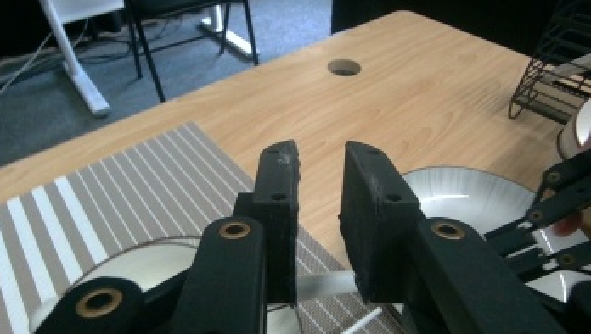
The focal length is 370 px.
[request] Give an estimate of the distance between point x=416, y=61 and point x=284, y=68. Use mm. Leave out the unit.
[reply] 202
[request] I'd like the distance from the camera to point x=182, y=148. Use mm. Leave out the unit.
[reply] 415
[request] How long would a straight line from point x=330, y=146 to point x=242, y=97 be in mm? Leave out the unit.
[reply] 147
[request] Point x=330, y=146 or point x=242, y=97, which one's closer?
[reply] point x=330, y=146
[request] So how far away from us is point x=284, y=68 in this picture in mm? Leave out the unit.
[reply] 544
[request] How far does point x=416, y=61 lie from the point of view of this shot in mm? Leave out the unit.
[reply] 562
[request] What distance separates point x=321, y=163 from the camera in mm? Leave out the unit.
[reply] 402
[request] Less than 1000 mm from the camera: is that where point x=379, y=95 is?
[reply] Yes
